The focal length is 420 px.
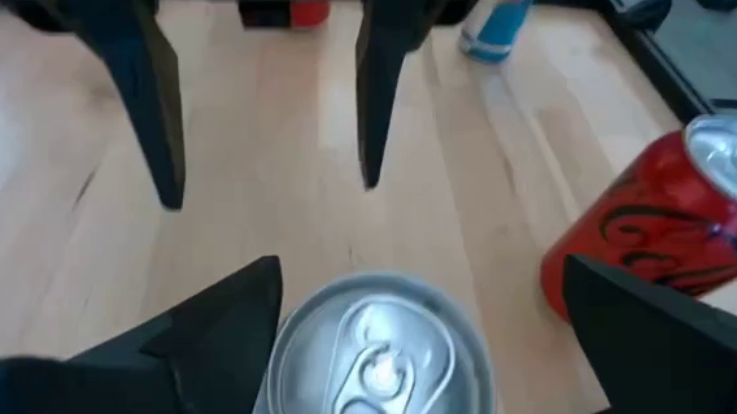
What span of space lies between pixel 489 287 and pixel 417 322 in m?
0.155

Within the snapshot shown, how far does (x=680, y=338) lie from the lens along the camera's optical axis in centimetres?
6.8

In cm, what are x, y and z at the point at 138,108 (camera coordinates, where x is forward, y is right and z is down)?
(13.9, -7.5, -3.2)

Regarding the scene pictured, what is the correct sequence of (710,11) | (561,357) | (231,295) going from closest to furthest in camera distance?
(231,295)
(561,357)
(710,11)

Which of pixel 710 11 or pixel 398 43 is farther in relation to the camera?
pixel 710 11

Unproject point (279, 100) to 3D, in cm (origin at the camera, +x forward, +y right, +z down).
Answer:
(33.2, -6.9, -8.3)

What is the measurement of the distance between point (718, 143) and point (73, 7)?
9.31 inches

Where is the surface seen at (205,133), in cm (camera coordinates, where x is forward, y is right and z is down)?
(30.3, -11.6, -5.3)

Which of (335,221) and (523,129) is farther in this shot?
(523,129)

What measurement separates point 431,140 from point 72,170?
0.245 meters

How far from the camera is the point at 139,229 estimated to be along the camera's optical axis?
25.2 centimetres

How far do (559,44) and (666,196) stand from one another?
1.066 feet

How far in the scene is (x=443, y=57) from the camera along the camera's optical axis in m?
0.395

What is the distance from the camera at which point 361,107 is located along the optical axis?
155mm

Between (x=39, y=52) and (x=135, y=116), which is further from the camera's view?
(x=39, y=52)

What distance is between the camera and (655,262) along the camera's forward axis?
0.183 metres

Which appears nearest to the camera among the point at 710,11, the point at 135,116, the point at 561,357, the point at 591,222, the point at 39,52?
the point at 135,116

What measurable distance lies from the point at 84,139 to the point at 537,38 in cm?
42.1

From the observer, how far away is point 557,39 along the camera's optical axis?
44.1 cm

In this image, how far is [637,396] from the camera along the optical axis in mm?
78

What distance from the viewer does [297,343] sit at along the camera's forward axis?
11.2 cm

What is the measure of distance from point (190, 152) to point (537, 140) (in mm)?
267

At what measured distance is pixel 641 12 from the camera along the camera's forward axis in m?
0.450
